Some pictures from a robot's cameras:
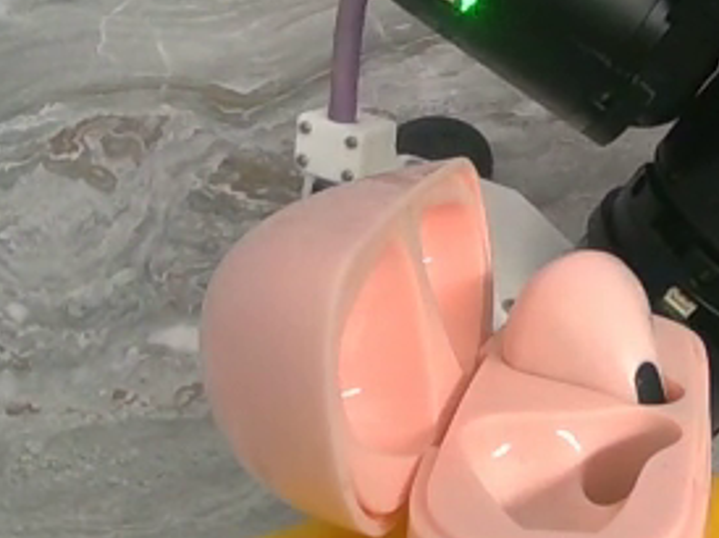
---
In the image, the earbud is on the right.
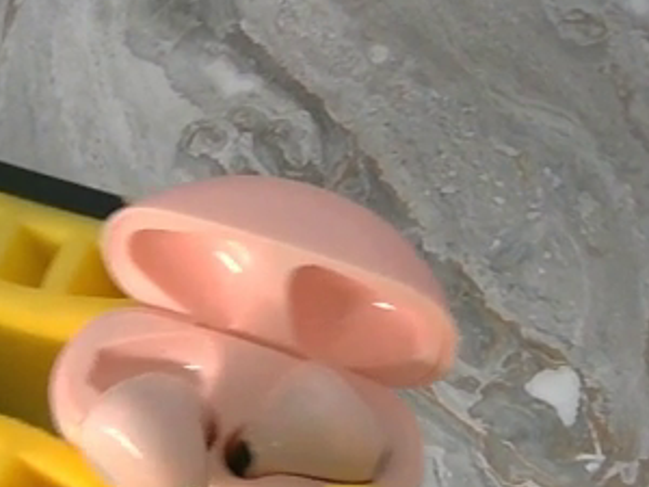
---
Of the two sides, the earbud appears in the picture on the left.
